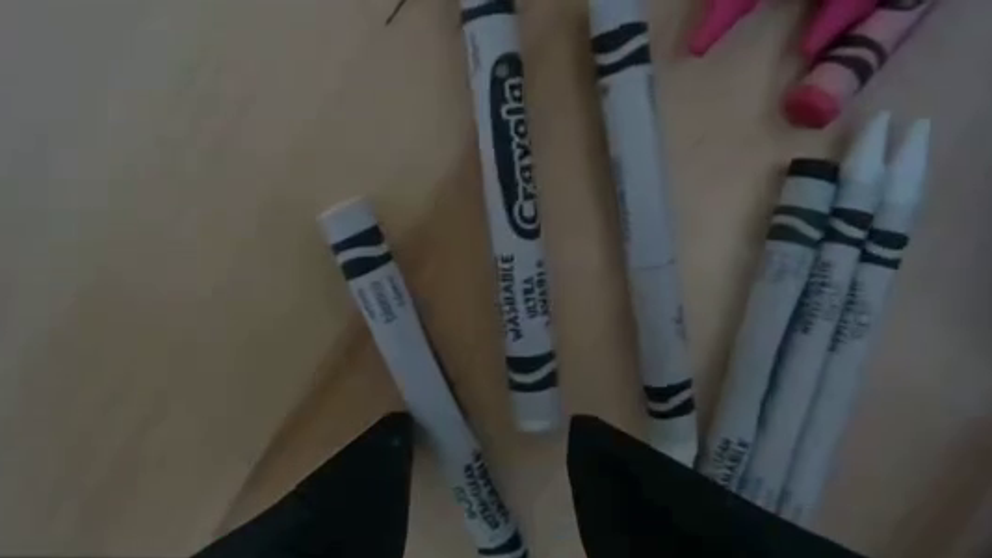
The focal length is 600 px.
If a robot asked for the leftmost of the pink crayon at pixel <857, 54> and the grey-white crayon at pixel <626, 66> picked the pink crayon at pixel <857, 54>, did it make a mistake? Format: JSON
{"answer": "yes"}

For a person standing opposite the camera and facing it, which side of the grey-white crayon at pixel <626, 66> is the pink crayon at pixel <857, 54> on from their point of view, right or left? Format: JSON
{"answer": "left"}

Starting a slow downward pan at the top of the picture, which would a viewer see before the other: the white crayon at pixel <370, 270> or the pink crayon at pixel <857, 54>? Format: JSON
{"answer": "the pink crayon"}

